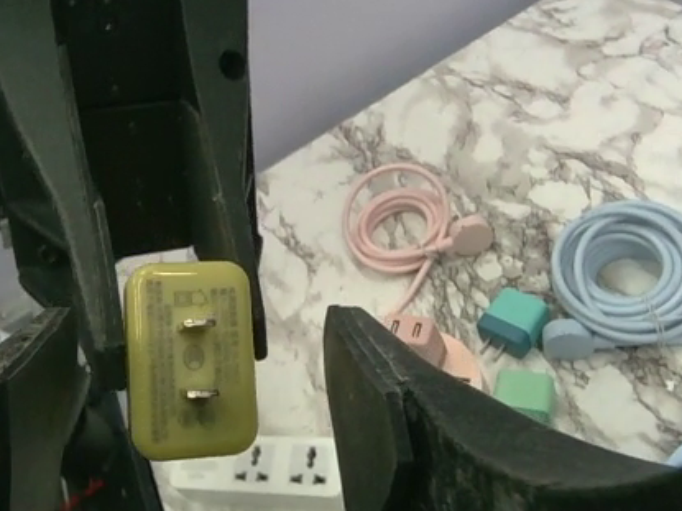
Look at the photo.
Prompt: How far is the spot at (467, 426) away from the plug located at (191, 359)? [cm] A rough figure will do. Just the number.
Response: 7

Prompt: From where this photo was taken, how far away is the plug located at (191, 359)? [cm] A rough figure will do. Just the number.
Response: 14

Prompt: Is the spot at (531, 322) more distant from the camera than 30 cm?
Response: yes

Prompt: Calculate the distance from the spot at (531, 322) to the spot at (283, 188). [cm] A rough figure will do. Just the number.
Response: 35

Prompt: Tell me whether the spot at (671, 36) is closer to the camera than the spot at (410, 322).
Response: no

